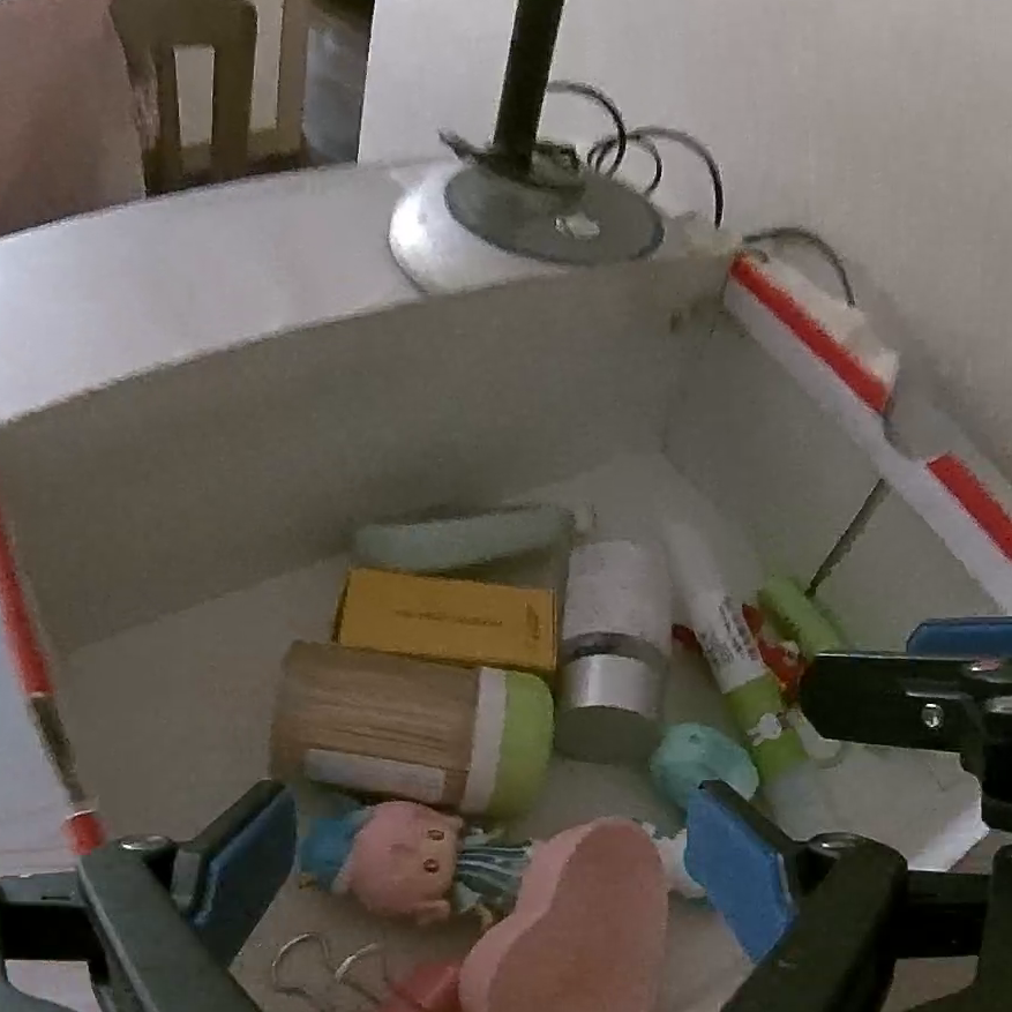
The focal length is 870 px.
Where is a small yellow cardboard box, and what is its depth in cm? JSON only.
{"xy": [447, 620], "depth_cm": 26.5}
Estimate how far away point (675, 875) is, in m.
0.242
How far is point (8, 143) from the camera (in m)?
0.674
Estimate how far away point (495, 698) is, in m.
0.236
